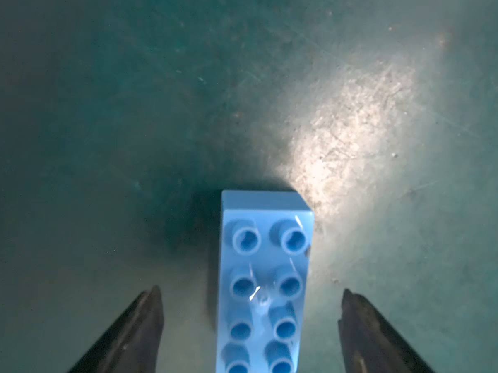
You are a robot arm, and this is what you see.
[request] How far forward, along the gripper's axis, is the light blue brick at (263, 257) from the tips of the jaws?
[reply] ~0.7 cm
